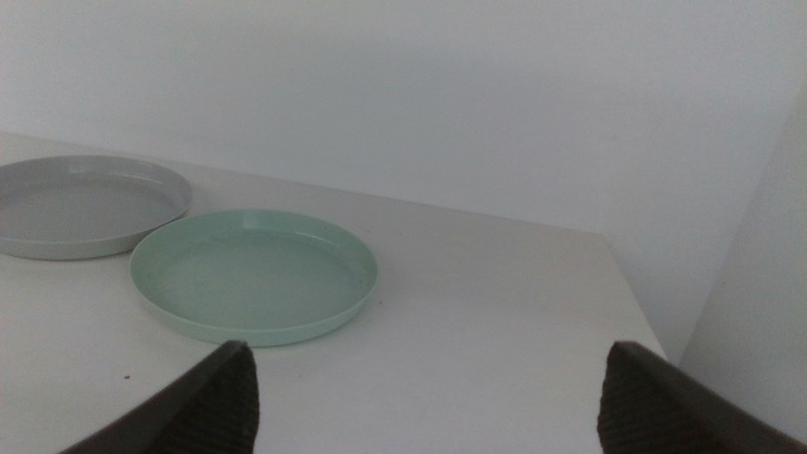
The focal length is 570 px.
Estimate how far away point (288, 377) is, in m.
0.353
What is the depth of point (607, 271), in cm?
55.4
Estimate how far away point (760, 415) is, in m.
0.542
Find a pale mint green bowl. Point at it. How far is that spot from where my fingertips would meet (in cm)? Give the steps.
Where the fingertips would meet: pixel (430, 383), depth ≈ 11.9 cm
Pale mint green bowl: pixel (259, 276), depth ≈ 45.5 cm
Ahead = object depth − fingertip depth = 45.5 − 11.9 = 33.6 cm
Right of the fingertips ≈ -11.6 cm
Down from the fingertips ≈ 0.5 cm
Distance = √(ahead² + right² + down²) = √(33.6² + (-11.6)² + 0.5²) = 35.5 cm
